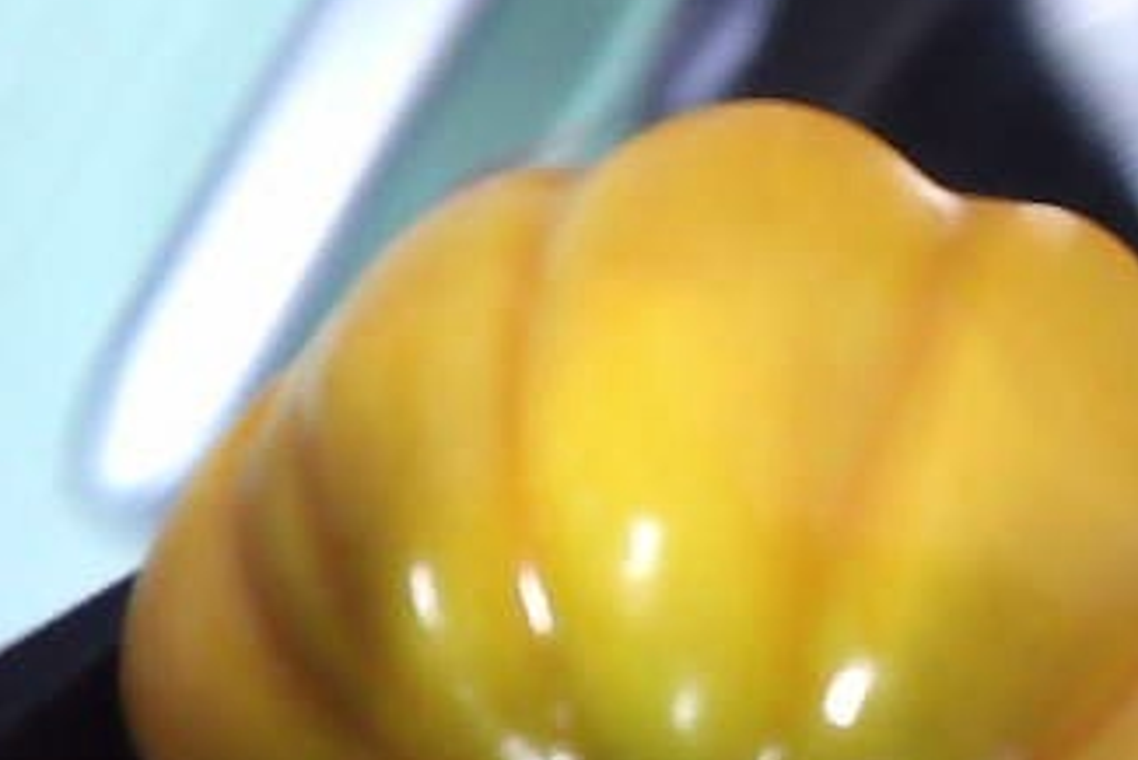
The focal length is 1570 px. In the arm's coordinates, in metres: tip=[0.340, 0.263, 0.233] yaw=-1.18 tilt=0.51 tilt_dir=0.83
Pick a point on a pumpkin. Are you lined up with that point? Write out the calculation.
Pumpkin: pixel (730, 593)
Spot straight below the gripper: (737, 599)
Gap right in the image ≈ 0.009 m
Gap up in the image ≈ 0.006 m
Image right, in the arm's axes = (cos(yaw), sin(yaw)) = (cos(-1.18), sin(-1.18)) = (0.381, -0.925)
Image up, in the arm's axes = (-sin(yaw), cos(yaw)) = (0.925, 0.381)
Move = gap right × image right + gap up × image up = 0.009 × (0.381, -0.925) + 0.006 × (0.925, 0.381) = (0.009, -0.006) m
Target = tip + move = (0.340, 0.263) + (0.009, -0.006) = (0.349, 0.257) m
Distance to move = √(0.009² + (-0.006)²) = 0.011 m
Lined up (within 0.02 m)? 0.011 < 0.02, so yes
